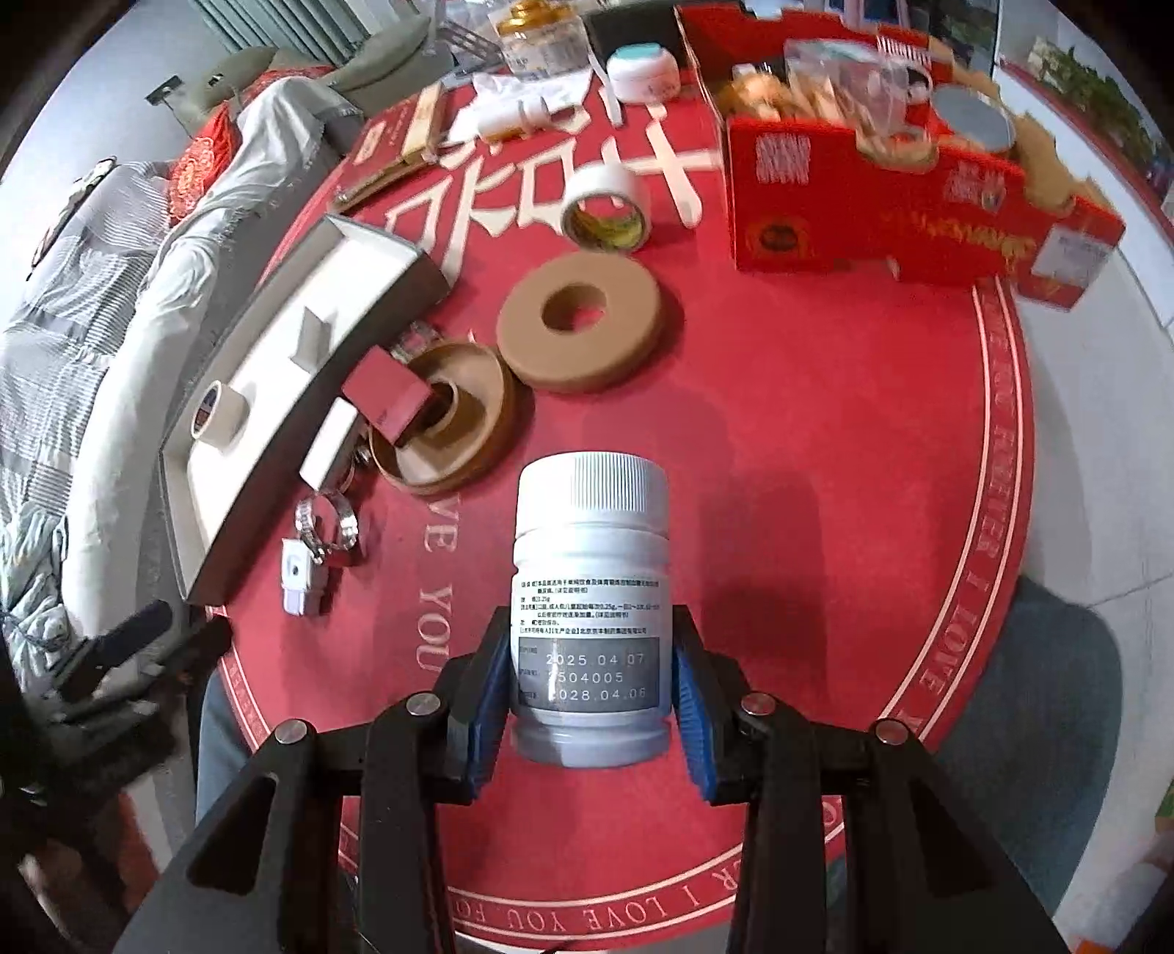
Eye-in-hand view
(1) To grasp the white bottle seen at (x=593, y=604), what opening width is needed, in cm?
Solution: ~3.7 cm.
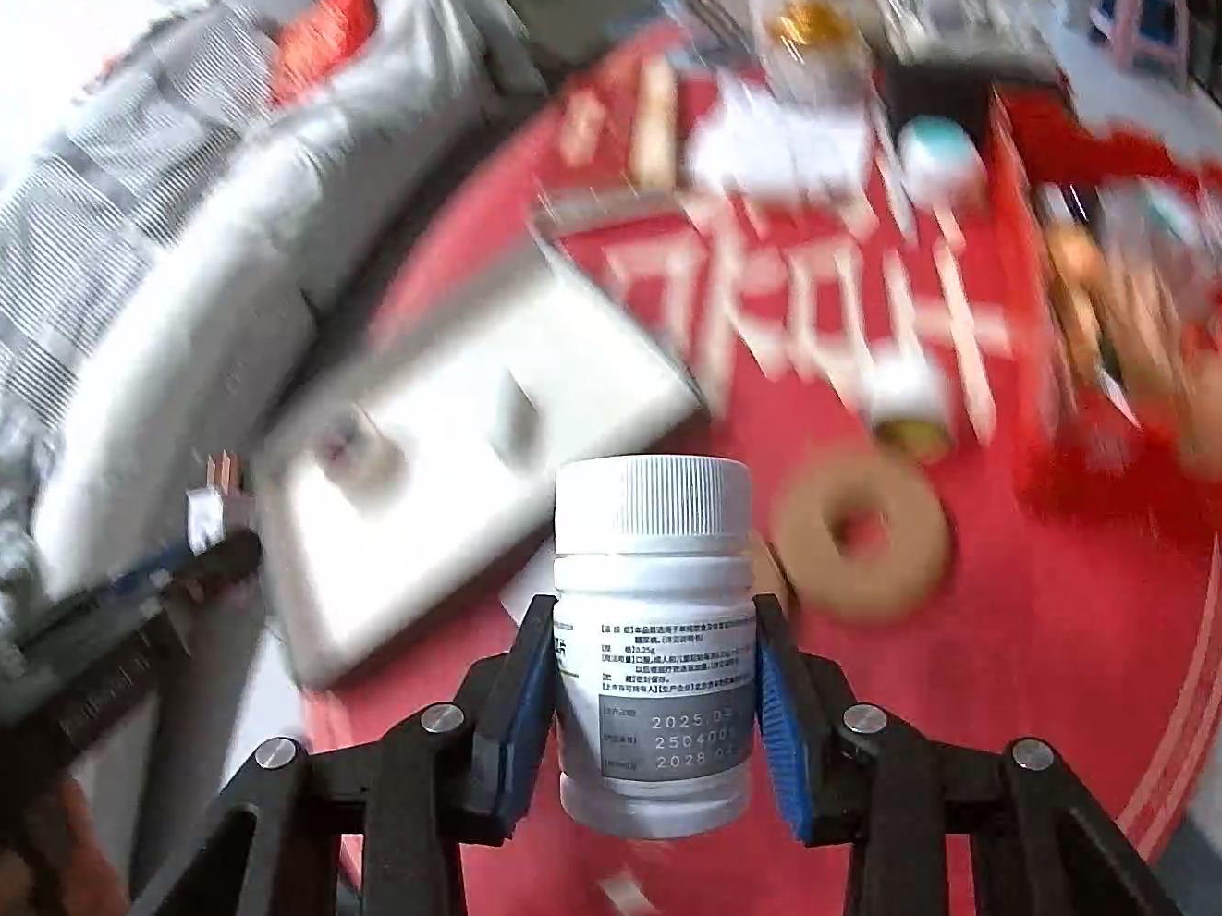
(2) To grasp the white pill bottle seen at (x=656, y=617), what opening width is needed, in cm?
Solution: ~3.6 cm.
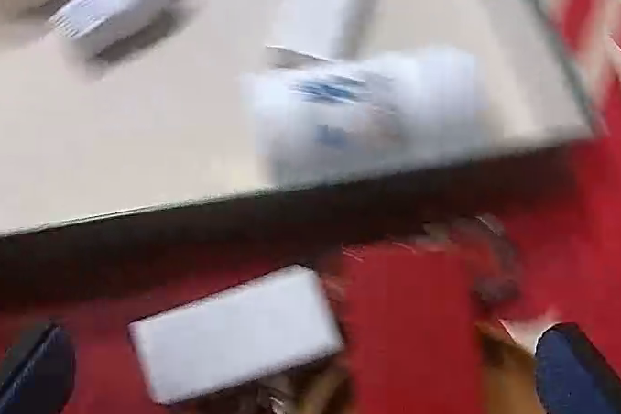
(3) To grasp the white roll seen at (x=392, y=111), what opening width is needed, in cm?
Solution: ~3.1 cm.
